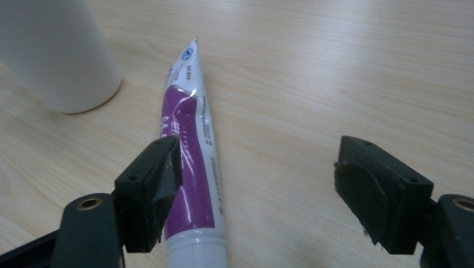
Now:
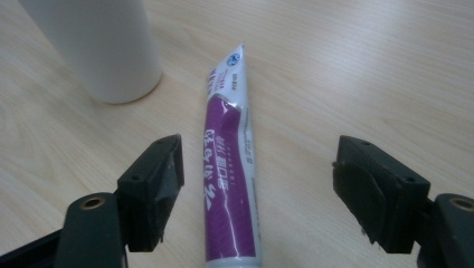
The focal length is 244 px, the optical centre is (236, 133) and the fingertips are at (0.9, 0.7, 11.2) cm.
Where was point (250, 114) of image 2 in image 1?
[208, 102]
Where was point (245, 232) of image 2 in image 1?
[201, 206]
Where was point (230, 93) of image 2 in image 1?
[185, 82]
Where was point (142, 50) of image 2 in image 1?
[95, 55]
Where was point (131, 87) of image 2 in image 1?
[89, 93]
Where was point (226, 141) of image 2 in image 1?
[181, 125]
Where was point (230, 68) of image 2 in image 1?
[185, 62]
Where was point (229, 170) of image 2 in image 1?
[185, 150]
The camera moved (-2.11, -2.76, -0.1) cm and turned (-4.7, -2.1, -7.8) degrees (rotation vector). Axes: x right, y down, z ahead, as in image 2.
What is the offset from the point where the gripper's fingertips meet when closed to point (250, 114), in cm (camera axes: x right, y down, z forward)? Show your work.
Same point in image 1: (208, 102)
Lens distortion: small
Corrected for the turn = (208, 102) rotated by (4.7, 2.1, 7.8) degrees = (223, 79)
Disparity in y = 79 - 114 = -35 px
Pixels from centre = 79 - 133 = -54 px
Depth = (focal length × move down - pixels from centre × move ahead) / disparity = (244 × (-2.76) - (-54) × (-0.1)) / (-35) = (-673.44 - 5.4) / (-35) = -678.84 / (-35) = 19.4 cm
Right of the camera = (x - centre x) × depth / focal length = (250 - 236) × 19.4 / 244 = 1.1 cm
Down from the camera = (y - centre y) × depth / focal length = (114 - 133) × 19.4 / 244 = -1.5 cm
From the fingertips = (right, down, depth) - fingertips = (1.1, -1.5, 19.4) - (0.9, 0.7, 11.2) = (0.2, -2.2, 8.2) cm
Between the fingers? no
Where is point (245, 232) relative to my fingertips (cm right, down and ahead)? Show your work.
Same point in image 1: (201, 206)
Lens distortion: small
Corrected for the turn = (201, 206) rotated by (4.7, 2.1, 7.8) degrees = (203, 180)
Disparity in y = 180 - 232 = -52 px
Pixels from centre = 180 - 133 = 47 px
Depth = (focal length × move down - pixels from centre × move ahead) / disparity = (244 × (-2.76) - 47 × (-0.1)) / (-52) = (-673.44 - (-4.7)) / (-52) = -668.74 / (-52) = 12.9 cm
Right of the camera = (x - centre x) × depth / focal length = (245 - 236) × 12.9 / 244 = 0.5 cm
Down from the camera = (y - centre y) × depth / focal length = (232 - 133) × 12.9 / 244 = 5.2 cm
From the fingertips = (right, down, depth) - fingertips = (0.5, 5.2, 12.9) - (0.9, 0.7, 11.2) = (-0.4, 4.5, 1.7) cm
Between the fingers? no
